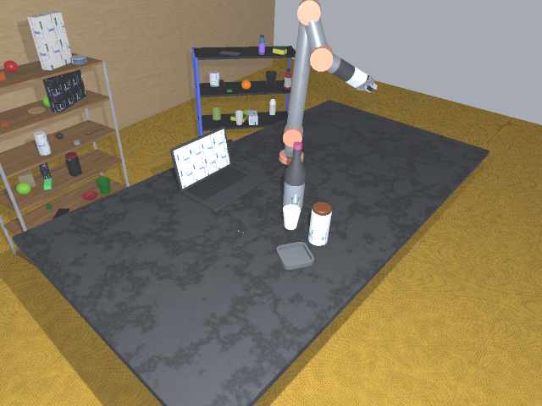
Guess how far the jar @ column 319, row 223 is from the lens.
Approximately 133 centimeters.
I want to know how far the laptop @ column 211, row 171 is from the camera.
Approximately 172 centimeters.
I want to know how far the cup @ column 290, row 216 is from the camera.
Approximately 141 centimeters.
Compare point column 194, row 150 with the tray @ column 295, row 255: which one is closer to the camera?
The tray @ column 295, row 255.
